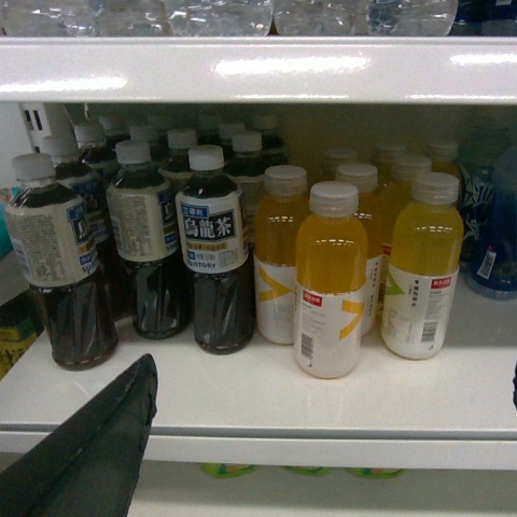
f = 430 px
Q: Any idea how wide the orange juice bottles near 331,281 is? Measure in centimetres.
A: It's about 6.0cm across.
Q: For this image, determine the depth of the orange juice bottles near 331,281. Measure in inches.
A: Roughly 14.4in.
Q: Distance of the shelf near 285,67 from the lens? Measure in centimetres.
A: About 22.2cm.
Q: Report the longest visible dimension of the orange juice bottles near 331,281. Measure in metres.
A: Looks like 0.187m.
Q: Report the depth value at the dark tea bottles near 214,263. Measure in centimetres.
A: Roughly 39.7cm.
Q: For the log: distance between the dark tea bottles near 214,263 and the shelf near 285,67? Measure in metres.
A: The distance is about 0.212m.
